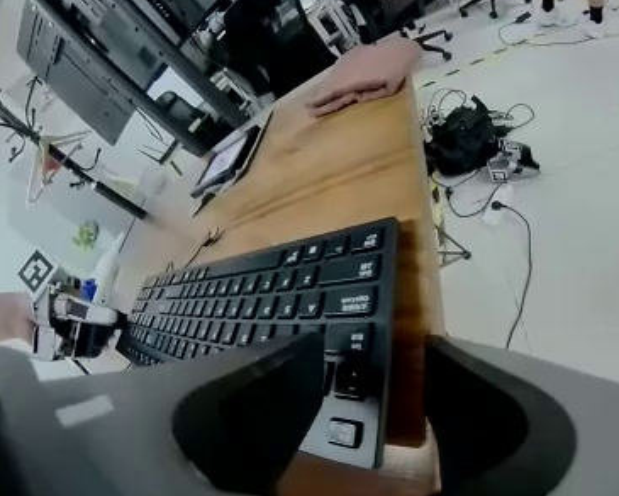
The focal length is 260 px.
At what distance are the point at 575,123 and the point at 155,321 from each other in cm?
135.3

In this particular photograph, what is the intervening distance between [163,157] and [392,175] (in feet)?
7.154

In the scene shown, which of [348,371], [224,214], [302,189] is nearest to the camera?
[348,371]

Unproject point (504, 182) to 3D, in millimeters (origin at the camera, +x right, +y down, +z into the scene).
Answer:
(719, -238, 747)

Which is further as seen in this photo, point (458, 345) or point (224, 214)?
point (224, 214)

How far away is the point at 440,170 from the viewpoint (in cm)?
96.6

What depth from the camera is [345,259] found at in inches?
5.24

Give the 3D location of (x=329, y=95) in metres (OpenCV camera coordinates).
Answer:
(0.018, -0.192, 0.292)

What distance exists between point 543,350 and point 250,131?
2.964 ft

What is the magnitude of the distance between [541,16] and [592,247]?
1790mm

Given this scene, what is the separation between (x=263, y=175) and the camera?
33.7 cm

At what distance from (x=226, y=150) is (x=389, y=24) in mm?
1520

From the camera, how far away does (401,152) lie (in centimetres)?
18.7

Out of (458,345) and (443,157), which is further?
(443,157)

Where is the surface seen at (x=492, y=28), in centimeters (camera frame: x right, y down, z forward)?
(121.8, -159.0, 111.0)

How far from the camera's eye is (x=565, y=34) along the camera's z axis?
2.244 feet

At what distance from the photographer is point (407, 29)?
4.473 feet

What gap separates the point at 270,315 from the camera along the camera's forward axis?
0.142 m

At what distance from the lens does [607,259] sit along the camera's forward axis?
42.4 cm

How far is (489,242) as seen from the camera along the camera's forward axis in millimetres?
729

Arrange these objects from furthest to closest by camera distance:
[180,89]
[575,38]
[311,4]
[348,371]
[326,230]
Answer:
[180,89] > [311,4] > [575,38] > [326,230] > [348,371]

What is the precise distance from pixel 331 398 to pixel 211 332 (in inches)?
3.63

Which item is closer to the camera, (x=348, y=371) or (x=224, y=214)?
(x=348, y=371)
